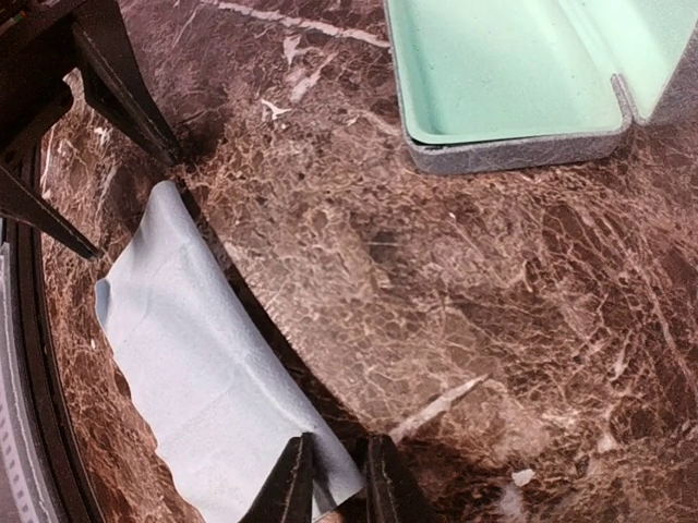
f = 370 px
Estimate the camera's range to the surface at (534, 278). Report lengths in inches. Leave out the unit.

4

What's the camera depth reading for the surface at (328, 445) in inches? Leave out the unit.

4

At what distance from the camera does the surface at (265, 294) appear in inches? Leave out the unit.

5

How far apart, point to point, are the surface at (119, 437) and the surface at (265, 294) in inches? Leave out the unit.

4

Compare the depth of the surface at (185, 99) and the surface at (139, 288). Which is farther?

surface at (185, 99)

